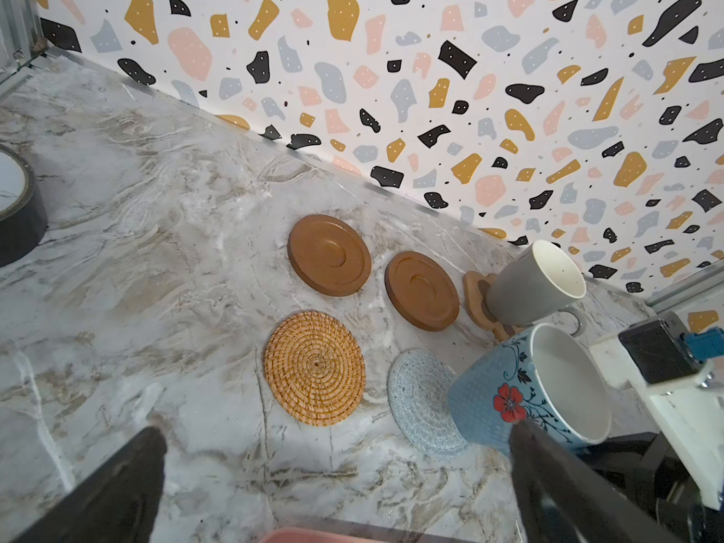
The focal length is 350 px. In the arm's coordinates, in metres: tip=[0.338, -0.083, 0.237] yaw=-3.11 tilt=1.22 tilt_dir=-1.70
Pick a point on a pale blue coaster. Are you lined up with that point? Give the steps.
Pale blue coaster: pixel (420, 399)
Spot straight below the gripper: (204, 532)
Error right in the image ≈ 0.198 m
Error up in the image ≈ 0.109 m
Image right, in the arm's axes = (cos(yaw), sin(yaw)) = (cos(-3.11), sin(-3.11)) = (-1.000, -0.032)
Image up, in the arm's axes = (-sin(yaw), cos(yaw)) = (0.032, -1.000)
Move = error right × image right + error up × image up = 0.198 × (-1.000, -0.032) + 0.109 × (0.032, -1.000) = (-0.195, -0.115) m
New position = tip + move = (0.338, -0.083) + (-0.195, -0.115) = (0.143, -0.198) m
Distance to move = √((-0.195)² + (-0.115)²) = 0.226 m
Lined up (within 0.02 m)? 0.226 ≥ 0.02, so no
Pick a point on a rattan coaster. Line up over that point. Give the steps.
Rattan coaster: pixel (314, 369)
Spot straight below the gripper: (204, 532)
Error right in the image ≈ 0.076 m
Error up in the image ≈ 0.121 m
Image right, in the arm's axes = (cos(yaw), sin(yaw)) = (cos(-3.11), sin(-3.11)) = (-1.000, -0.032)
Image up, in the arm's axes = (-sin(yaw), cos(yaw)) = (0.032, -1.000)
Move = error right × image right + error up × image up = 0.076 × (-1.000, -0.032) + 0.121 × (0.032, -1.000) = (-0.072, -0.123) m
New position = tip + move = (0.338, -0.083) + (-0.072, -0.123) = (0.266, -0.206) m
Distance to move = √((-0.072)² + (-0.123)²) = 0.143 m
Lined up already (within 0.02 m)? 0.143 ≥ 0.02, so no
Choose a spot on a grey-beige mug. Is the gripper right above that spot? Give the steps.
Grey-beige mug: pixel (534, 286)
Spot straight below the gripper: (204, 532)
Error right in the image ≈ 0.327 m
Error up in the image ≈ 0.224 m
Image right, in the arm's axes = (cos(yaw), sin(yaw)) = (cos(-3.11), sin(-3.11)) = (-1.000, -0.032)
Image up, in the arm's axes = (-sin(yaw), cos(yaw)) = (0.032, -1.000)
Move = error right × image right + error up × image up = 0.327 × (-1.000, -0.032) + 0.224 × (0.032, -1.000) = (-0.320, -0.234) m
New position = tip + move = (0.338, -0.083) + (-0.320, -0.234) = (0.018, -0.317) m
Distance to move = √((-0.320)² + (-0.234)²) = 0.396 m
Lined up (within 0.02 m)? 0.396 ≥ 0.02, so no
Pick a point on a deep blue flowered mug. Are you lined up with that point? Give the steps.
Deep blue flowered mug: pixel (528, 395)
Spot straight below the gripper: (204, 532)
Error right in the image ≈ 0.186 m
Error up in the image ≈ 0.065 m
Image right, in the arm's axes = (cos(yaw), sin(yaw)) = (cos(-3.11), sin(-3.11)) = (-1.000, -0.032)
Image up, in the arm's axes = (-sin(yaw), cos(yaw)) = (0.032, -1.000)
Move = error right × image right + error up × image up = 0.186 × (-1.000, -0.032) + 0.065 × (0.032, -1.000) = (-0.184, -0.071) m
New position = tip + move = (0.338, -0.083) + (-0.184, -0.071) = (0.154, -0.154) m
Distance to move = √((-0.184)² + (-0.071)²) = 0.197 m
Lined up (within 0.02 m)? 0.197 ≥ 0.02, so no
